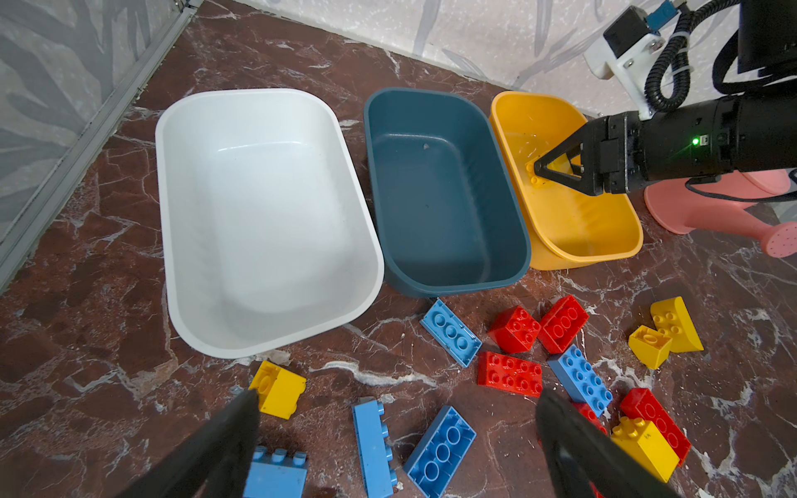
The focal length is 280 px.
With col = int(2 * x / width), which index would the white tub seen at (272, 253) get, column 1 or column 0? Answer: Column 0
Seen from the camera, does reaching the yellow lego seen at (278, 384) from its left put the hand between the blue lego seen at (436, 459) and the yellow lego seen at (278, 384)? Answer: No
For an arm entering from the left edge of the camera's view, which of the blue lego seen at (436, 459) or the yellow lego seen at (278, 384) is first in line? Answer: The yellow lego
